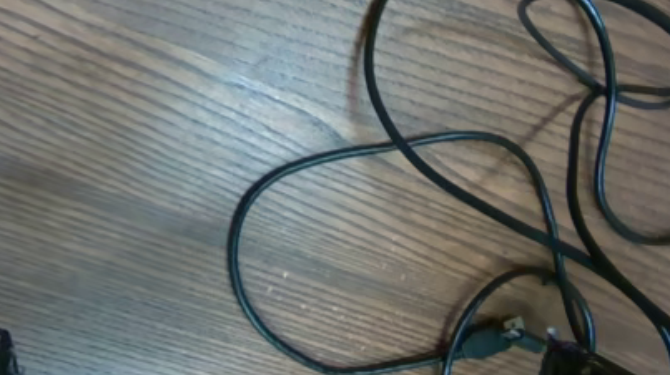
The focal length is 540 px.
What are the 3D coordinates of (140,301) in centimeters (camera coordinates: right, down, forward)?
(-9.2, 5.4, 24.9)

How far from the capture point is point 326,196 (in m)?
0.275

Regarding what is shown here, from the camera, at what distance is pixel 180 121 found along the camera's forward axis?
0.247m

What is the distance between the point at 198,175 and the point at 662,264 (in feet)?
0.958

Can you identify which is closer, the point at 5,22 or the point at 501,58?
the point at 5,22

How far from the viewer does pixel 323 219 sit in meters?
0.276

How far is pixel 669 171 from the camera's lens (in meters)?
0.350

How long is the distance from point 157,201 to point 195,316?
0.059 m

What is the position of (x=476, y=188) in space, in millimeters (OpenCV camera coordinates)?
(76, 0, 304)

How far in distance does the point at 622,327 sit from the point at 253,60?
0.277m

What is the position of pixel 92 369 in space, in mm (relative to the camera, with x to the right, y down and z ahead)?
(-114, 85, 244)

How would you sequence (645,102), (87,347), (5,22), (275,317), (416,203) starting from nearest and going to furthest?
(5,22), (87,347), (275,317), (416,203), (645,102)

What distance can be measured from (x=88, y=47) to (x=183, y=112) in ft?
0.165

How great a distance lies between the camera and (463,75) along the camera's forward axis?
0.295 metres

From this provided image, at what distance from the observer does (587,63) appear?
322 millimetres

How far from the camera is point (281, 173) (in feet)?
0.868

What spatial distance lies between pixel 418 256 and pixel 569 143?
11.3 centimetres

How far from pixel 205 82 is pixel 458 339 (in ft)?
0.633

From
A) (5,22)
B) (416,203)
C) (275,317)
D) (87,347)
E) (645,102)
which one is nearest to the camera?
(5,22)

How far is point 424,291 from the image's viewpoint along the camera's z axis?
0.300 meters

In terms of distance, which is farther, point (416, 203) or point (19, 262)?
point (416, 203)

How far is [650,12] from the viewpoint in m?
0.332

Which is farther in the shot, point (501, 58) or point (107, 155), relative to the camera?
point (501, 58)
